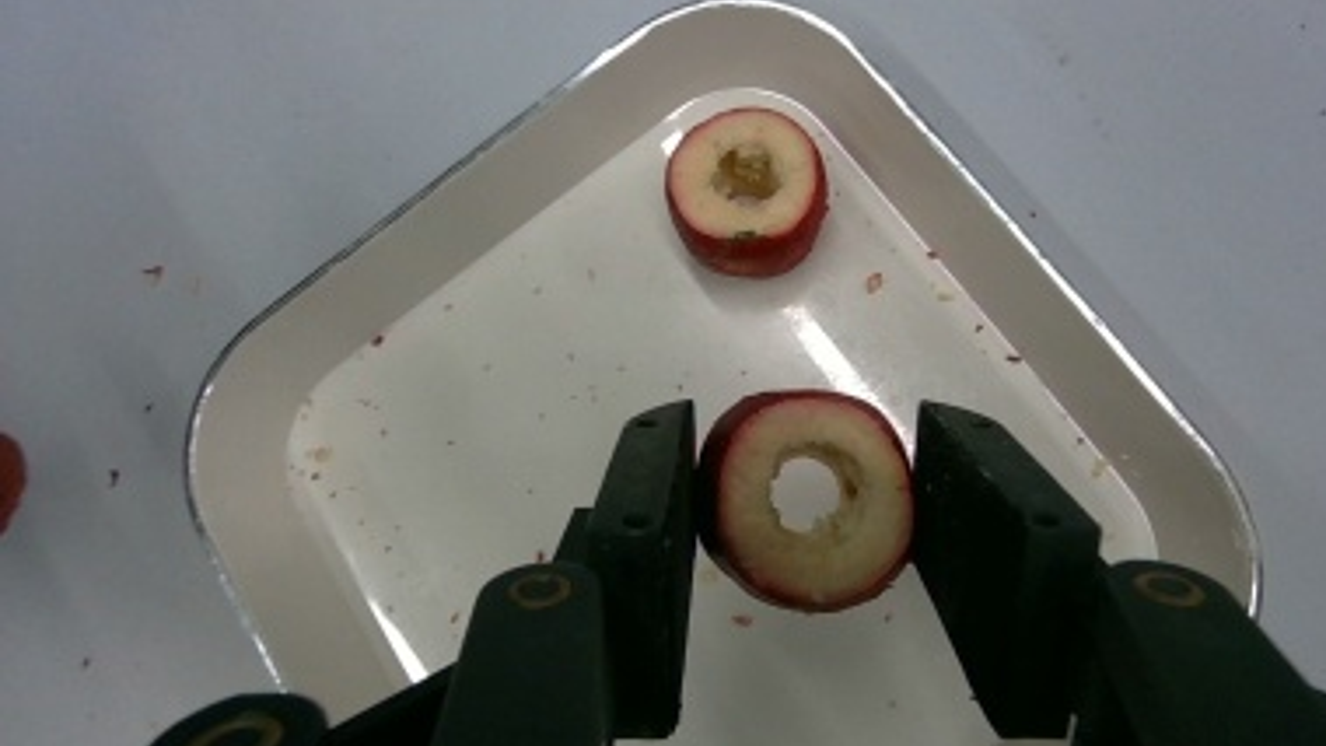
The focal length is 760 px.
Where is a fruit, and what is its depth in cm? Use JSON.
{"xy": [816, 569], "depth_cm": 8.2}
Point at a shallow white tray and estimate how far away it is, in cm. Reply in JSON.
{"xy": [418, 401], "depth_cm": 15.6}
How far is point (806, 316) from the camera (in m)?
0.146
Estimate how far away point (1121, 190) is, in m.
0.145
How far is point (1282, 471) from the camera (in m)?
0.133
